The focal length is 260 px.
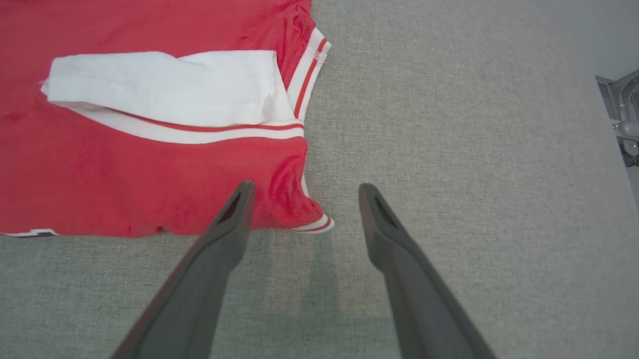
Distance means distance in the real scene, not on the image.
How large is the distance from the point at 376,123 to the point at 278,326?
143 mm

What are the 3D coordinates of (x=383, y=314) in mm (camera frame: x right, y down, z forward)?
(37, 80, 156)

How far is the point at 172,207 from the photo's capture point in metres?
0.138

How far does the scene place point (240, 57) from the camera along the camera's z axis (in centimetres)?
16.1

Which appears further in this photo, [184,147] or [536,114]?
[536,114]

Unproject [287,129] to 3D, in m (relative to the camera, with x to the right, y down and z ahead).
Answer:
(-0.019, -0.030, 0.153)

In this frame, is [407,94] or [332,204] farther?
[407,94]

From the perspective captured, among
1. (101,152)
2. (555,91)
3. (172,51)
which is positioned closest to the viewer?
(101,152)

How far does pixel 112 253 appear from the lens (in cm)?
13.8

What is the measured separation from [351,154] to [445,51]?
130 millimetres

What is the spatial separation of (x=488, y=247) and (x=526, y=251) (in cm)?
3.1

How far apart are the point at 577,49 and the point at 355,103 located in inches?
10.11

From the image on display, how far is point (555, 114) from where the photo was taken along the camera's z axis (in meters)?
0.221

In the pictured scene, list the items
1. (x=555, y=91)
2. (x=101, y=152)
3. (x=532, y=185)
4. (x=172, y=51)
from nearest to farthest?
(x=101, y=152) < (x=172, y=51) < (x=532, y=185) < (x=555, y=91)

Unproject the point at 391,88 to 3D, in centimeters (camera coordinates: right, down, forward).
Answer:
(5.3, -6.8, 19.6)

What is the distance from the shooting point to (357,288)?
157 millimetres

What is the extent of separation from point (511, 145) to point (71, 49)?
0.324 m

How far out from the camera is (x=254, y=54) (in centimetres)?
16.4

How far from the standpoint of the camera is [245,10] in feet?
0.606

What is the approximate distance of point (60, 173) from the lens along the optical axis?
138 millimetres

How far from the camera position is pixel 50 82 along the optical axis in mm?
125

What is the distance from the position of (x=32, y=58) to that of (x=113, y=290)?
165 mm

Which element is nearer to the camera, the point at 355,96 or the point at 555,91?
the point at 355,96
